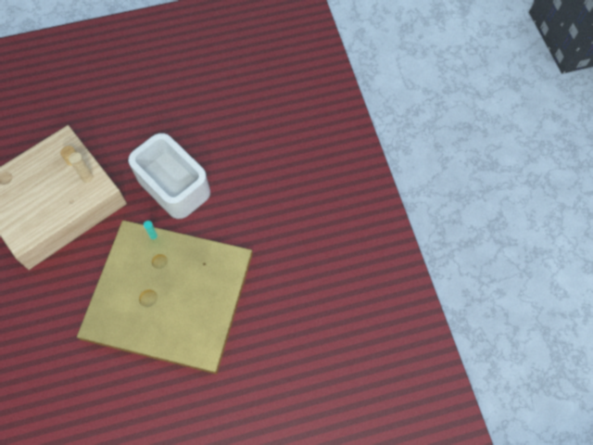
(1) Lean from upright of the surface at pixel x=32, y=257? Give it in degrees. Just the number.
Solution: 0
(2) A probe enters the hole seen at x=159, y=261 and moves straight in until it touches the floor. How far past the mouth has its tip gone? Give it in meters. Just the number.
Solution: 0.010
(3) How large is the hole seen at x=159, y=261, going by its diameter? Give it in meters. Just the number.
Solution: 0.022
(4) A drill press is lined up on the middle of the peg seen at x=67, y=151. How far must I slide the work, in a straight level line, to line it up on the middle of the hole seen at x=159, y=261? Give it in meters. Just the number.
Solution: 0.194
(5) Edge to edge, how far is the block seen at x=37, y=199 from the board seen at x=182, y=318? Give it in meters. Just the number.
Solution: 0.027
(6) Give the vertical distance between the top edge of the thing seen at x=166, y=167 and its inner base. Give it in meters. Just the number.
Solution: 0.042
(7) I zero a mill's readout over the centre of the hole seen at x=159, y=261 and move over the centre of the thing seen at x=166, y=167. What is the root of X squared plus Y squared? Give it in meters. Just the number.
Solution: 0.127
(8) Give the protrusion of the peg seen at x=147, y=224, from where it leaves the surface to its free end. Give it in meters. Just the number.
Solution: 0.037
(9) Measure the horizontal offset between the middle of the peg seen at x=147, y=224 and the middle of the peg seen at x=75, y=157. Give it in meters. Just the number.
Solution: 0.122
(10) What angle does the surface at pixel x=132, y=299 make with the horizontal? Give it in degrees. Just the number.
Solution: 0
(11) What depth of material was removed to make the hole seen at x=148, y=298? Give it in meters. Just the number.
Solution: 0.011
